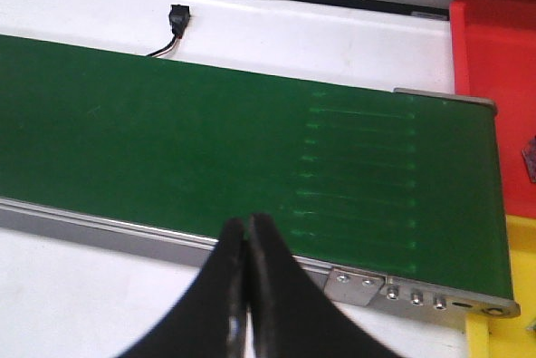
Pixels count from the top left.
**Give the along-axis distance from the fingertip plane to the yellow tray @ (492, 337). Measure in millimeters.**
Approximately 150 mm

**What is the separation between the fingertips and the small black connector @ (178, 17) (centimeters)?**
Approximately 41.6 cm

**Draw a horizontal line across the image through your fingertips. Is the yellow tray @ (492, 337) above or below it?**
Below

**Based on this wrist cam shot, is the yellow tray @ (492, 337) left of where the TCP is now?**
No

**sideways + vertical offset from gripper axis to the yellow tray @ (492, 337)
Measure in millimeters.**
Right: 173 mm / down: 179 mm

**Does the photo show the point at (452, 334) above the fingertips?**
No

